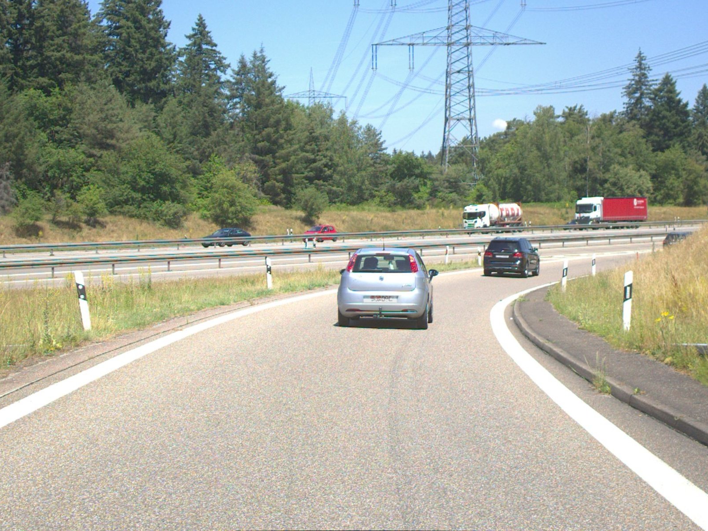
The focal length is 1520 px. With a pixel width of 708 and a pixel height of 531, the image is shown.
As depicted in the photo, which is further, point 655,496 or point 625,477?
point 625,477

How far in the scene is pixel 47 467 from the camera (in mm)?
10429

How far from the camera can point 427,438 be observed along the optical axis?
1234cm

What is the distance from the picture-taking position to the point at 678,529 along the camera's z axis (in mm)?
8498

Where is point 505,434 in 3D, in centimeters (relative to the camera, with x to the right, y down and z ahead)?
(126, 140, 1265)

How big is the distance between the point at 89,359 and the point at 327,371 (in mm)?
3114

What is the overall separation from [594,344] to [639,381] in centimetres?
576

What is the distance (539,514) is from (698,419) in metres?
4.36

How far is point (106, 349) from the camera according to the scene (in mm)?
21302

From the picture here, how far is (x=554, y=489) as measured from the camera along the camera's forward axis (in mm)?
9960

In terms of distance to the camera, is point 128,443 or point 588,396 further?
point 588,396

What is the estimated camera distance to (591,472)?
10.7m

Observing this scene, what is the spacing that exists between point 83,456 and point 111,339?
12.6 meters

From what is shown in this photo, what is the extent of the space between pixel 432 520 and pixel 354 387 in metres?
7.76

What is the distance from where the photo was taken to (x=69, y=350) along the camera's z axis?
68.0 feet

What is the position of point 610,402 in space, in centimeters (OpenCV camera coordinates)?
(261, 139, 1549)

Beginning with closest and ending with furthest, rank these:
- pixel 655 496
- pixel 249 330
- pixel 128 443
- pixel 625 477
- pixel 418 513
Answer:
pixel 418 513
pixel 655 496
pixel 625 477
pixel 128 443
pixel 249 330

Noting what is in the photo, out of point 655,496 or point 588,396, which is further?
point 588,396

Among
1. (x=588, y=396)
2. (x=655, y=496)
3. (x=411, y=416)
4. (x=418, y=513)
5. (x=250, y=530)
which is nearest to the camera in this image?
(x=250, y=530)

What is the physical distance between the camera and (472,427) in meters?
13.0

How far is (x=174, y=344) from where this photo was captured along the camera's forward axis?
22.4m

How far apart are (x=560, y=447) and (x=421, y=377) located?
19.8 feet

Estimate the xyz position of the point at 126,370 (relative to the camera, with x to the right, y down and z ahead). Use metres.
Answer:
(-2.66, 1.22, 17.75)
